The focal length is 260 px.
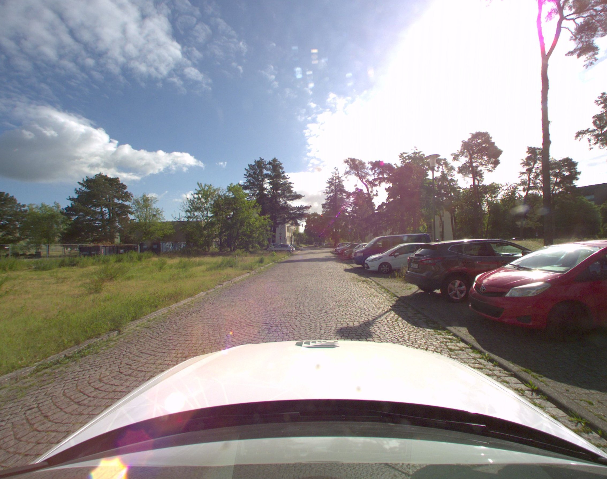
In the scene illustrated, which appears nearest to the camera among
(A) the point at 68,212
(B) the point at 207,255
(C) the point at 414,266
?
(C) the point at 414,266

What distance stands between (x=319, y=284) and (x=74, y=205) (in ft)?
216

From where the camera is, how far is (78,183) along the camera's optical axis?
6020 cm

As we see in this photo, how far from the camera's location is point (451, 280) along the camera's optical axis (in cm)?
641

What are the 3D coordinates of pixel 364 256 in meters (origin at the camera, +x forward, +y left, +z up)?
(15.45, -3.69, -1.02)

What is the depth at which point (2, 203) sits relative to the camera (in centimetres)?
6804

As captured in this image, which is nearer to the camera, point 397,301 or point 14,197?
point 397,301

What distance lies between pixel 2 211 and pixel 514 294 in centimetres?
10046

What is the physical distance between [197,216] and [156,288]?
97.2 feet

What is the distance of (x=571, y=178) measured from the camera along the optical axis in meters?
47.7

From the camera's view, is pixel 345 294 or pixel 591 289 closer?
pixel 591 289

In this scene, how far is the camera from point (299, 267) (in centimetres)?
1651

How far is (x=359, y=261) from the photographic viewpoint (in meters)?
15.4

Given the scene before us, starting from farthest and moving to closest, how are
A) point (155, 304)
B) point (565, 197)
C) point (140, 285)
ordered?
point (565, 197) → point (140, 285) → point (155, 304)

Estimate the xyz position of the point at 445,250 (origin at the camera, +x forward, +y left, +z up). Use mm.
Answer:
(6657, -3727, -298)

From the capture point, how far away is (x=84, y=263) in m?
18.5

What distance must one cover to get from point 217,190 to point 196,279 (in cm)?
3006

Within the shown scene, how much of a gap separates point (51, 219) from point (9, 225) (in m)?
12.5

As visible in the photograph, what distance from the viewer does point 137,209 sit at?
61.9 metres

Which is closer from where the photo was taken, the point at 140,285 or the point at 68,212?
the point at 140,285

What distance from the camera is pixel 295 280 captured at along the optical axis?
10.6 metres

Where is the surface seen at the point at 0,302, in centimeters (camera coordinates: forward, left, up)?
(775, 866, -180)

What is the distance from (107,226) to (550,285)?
70.8 m
